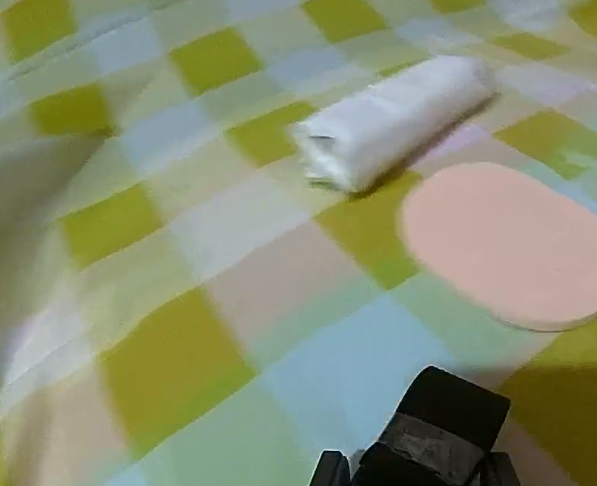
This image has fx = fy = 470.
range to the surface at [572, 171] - 207 millimetres
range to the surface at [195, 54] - 338 millimetres
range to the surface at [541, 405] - 129 millimetres
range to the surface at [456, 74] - 247 millimetres
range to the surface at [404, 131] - 220 millimetres
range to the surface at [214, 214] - 233 millimetres
